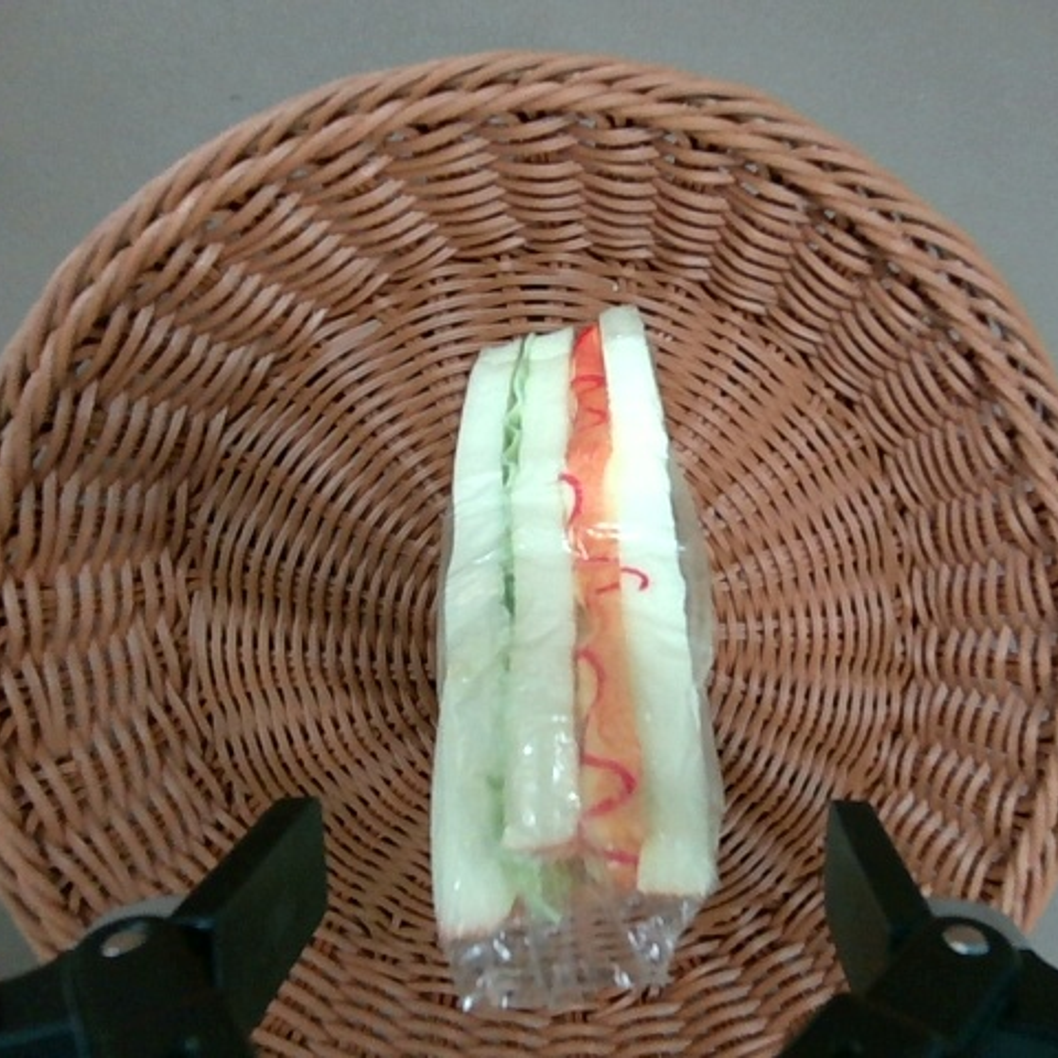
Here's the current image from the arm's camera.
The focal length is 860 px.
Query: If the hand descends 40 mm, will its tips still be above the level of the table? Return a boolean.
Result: true
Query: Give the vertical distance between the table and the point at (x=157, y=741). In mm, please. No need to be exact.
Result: 21
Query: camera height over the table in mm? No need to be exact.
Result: 266
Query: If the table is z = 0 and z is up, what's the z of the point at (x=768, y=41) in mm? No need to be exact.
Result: 0
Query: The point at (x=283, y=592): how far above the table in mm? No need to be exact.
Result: 15
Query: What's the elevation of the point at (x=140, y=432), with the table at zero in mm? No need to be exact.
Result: 34
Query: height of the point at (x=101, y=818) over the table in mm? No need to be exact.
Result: 38
